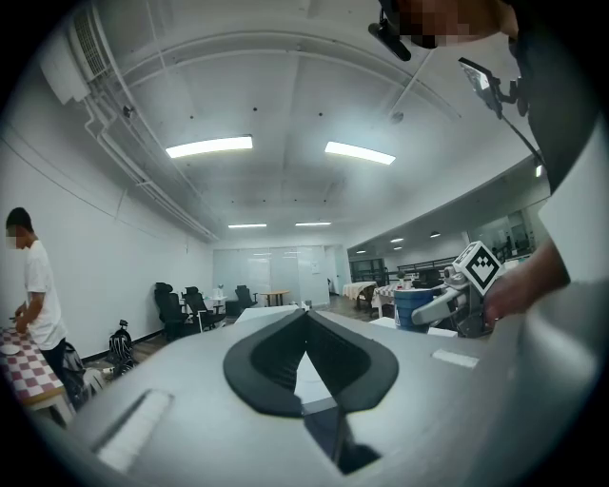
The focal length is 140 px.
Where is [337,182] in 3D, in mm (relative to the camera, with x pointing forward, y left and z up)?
(4123, -996, 1808)

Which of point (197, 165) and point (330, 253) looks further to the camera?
point (330, 253)

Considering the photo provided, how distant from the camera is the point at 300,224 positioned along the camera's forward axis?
499.9cm

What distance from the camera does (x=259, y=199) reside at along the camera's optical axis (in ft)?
15.43

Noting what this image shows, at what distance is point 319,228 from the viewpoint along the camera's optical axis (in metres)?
6.26

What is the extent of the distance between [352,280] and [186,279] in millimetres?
6048

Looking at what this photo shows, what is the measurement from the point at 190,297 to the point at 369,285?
469.4 centimetres

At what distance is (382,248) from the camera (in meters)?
5.86

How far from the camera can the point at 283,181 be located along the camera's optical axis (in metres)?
3.90

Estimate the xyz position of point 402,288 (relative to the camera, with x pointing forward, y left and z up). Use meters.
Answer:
(2.347, -1.866, -0.895)

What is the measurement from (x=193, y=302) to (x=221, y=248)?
312.4 centimetres

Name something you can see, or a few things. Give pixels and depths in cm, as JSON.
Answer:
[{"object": "cup", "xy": [412, 307], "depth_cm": 19.0}]

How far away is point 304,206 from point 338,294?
413.2 cm

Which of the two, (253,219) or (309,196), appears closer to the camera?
(309,196)

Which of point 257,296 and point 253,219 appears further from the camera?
point 253,219

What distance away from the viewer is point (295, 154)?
9.774 ft

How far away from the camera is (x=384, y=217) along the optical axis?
399.2 centimetres

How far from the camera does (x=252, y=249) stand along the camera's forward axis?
5.58 meters
